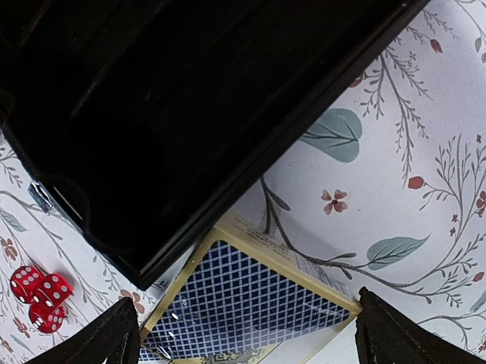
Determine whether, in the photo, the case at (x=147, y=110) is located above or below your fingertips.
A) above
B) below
A
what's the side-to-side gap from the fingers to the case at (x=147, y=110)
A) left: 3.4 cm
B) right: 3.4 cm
A
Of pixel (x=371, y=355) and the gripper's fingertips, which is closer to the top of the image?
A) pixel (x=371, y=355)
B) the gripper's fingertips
B
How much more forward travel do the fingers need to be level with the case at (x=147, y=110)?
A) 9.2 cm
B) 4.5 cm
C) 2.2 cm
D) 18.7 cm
C
